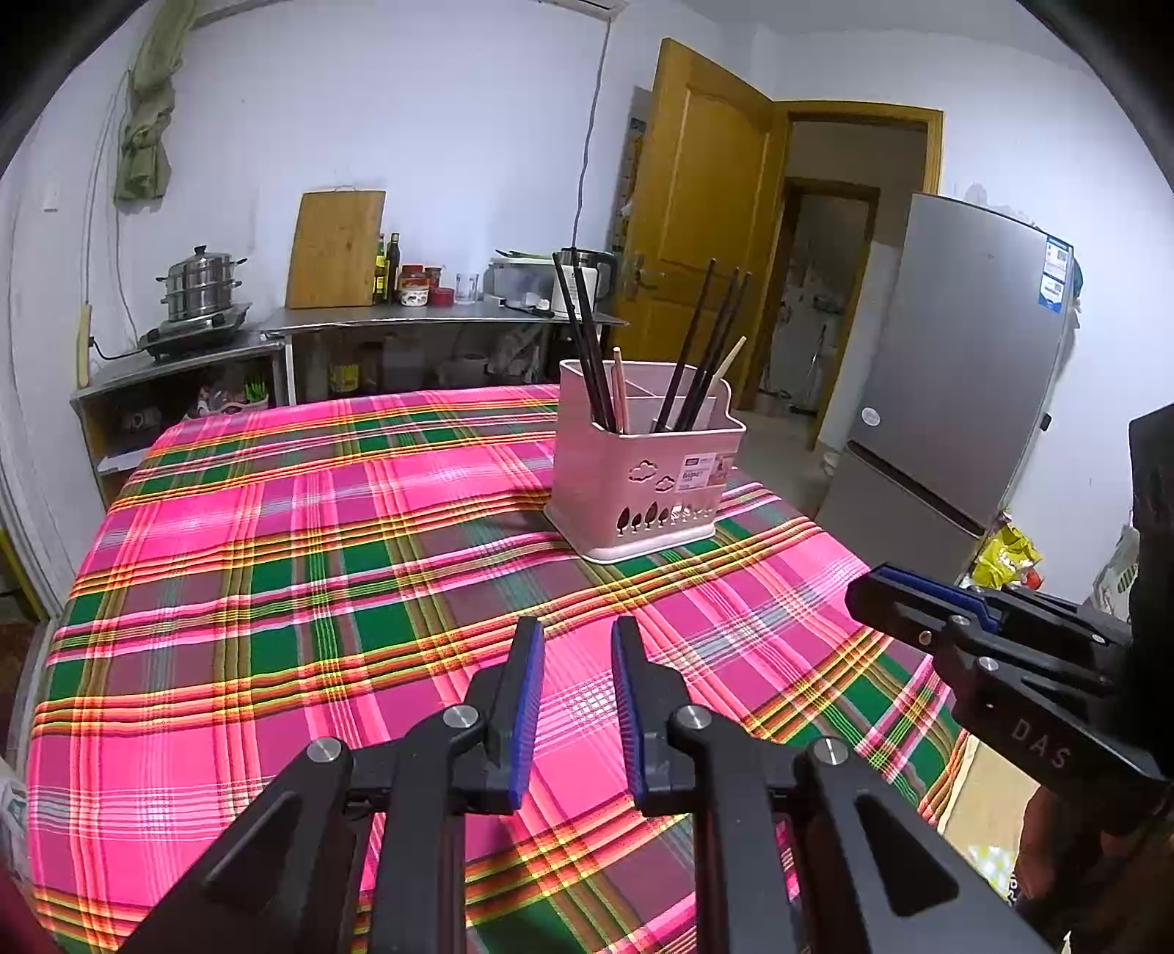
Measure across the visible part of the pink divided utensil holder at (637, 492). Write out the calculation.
Actual span ≈ 15.4 cm
Opposite edges: (555, 454), (728, 473)
Span in the image = √((728 − 555)² + (473 − 454)²) = 174 px
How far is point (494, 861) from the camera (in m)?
0.161
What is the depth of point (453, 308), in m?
1.369
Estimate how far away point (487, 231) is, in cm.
148.9
